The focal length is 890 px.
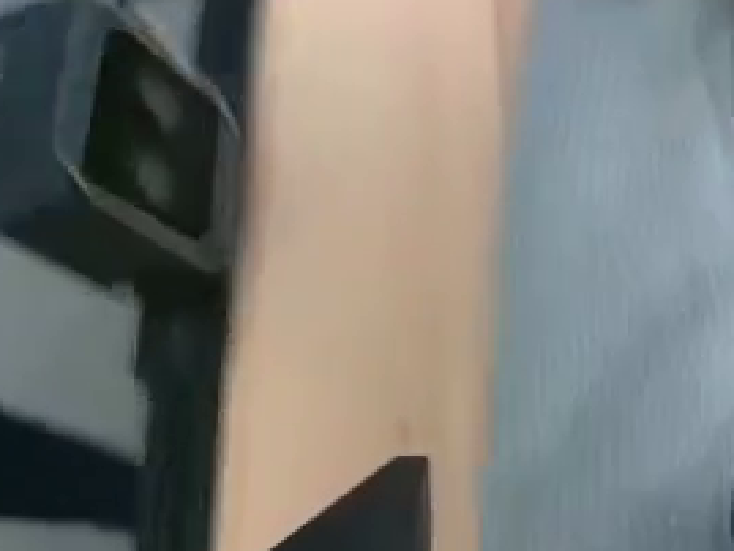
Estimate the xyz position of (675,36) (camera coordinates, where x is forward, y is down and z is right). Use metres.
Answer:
(0.183, -0.051, 0.066)

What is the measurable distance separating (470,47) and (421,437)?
0.324ft

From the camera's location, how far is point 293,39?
251mm

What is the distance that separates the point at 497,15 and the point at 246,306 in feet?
0.310

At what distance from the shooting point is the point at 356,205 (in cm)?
21.7

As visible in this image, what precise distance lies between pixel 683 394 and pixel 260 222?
11.8cm

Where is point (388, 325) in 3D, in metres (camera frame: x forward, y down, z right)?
(0.199, 0.011, 0.006)

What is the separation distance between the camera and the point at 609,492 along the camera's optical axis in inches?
5.94

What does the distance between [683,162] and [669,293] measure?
29mm

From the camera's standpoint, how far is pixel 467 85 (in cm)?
21.7

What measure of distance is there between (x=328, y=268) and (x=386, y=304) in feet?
0.062

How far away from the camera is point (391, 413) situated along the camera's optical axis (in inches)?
7.47

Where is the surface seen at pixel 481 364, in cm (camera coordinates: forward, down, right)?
(18.4, 1.9, 2.5)

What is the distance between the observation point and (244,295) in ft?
0.727

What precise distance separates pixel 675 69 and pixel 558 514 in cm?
9.5

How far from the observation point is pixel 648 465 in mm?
148

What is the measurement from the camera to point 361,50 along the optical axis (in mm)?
238

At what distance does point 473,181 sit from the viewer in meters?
0.205

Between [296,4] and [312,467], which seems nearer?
[312,467]
